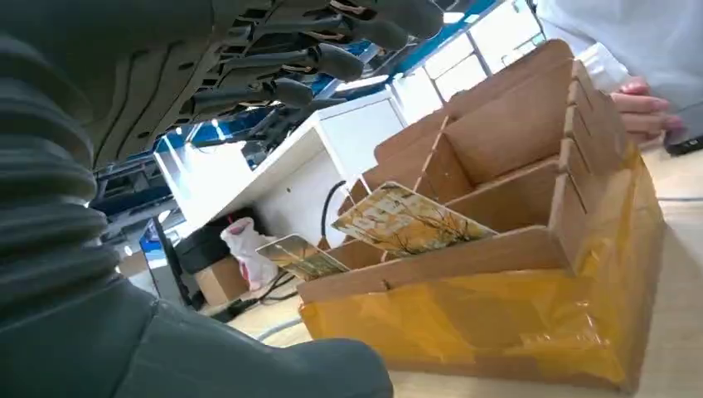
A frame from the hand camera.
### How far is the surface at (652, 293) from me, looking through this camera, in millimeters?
180 mm.

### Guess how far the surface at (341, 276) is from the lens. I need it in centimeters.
22.9 cm.

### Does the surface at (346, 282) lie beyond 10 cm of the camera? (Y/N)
Y.

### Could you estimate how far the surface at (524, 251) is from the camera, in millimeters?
140 mm.

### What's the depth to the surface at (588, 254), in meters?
0.141 m.

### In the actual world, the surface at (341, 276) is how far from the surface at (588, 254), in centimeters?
13.8 cm.

